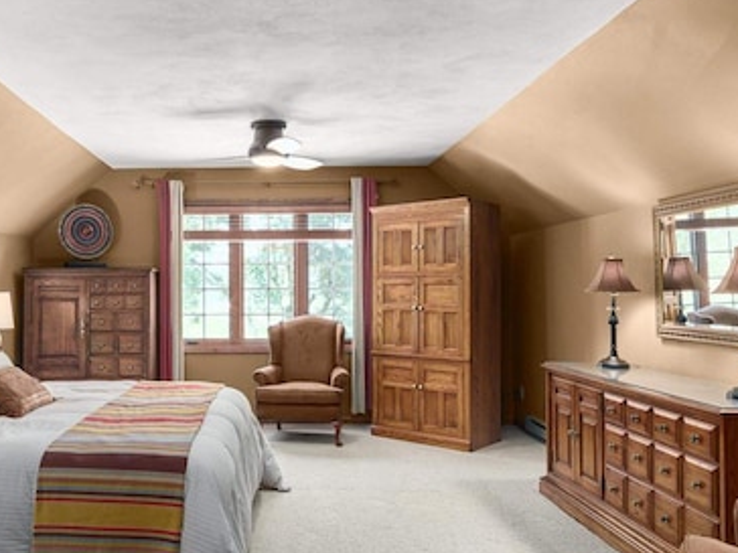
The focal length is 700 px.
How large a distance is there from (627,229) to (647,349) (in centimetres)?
82

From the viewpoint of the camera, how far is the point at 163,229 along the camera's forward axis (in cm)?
659

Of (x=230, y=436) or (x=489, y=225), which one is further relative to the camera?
(x=489, y=225)

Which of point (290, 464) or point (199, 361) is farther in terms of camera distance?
point (199, 361)

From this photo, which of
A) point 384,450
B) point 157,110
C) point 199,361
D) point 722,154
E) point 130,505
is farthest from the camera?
point 199,361

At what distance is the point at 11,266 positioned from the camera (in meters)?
5.99

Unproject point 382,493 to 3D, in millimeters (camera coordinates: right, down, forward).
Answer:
(65, 1388, 4523)

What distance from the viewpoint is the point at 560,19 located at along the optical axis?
10.9ft

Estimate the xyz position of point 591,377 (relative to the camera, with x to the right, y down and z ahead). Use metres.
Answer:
(1.21, 0.56, 4.11)

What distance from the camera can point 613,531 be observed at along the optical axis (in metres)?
3.76

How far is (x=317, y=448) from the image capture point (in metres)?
5.67

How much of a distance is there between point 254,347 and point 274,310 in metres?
0.42

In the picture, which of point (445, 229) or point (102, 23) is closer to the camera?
point (102, 23)

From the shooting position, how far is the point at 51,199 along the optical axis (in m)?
6.07

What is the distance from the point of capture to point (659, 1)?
3070 mm

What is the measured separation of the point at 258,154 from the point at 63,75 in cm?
152

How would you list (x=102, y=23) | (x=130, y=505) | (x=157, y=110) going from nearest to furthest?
(x=130, y=505) < (x=102, y=23) < (x=157, y=110)

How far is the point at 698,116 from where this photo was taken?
3579mm

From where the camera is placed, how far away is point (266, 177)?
685 cm

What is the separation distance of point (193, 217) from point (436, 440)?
124 inches

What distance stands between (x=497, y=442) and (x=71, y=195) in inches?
177

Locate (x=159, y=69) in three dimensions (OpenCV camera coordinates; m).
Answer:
(-1.17, -1.16, 3.75)

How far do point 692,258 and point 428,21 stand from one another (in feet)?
6.83
